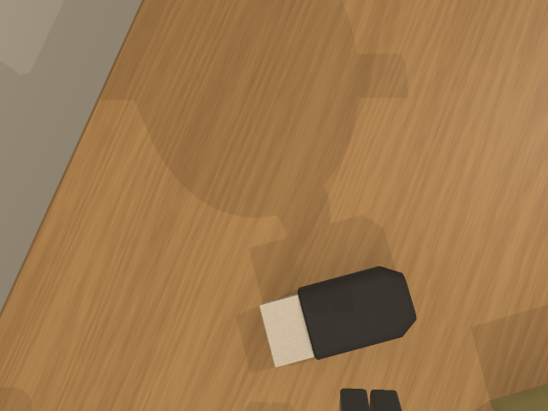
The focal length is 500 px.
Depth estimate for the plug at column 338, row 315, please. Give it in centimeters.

approx. 15.3 cm

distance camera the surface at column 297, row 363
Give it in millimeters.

approx. 169 mm

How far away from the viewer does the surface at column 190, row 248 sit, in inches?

approx. 6.9 in

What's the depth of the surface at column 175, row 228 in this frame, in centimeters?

approx. 17.7 cm

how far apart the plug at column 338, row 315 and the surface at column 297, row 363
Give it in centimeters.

approx. 2.9 cm

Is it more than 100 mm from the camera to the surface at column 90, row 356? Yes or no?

yes

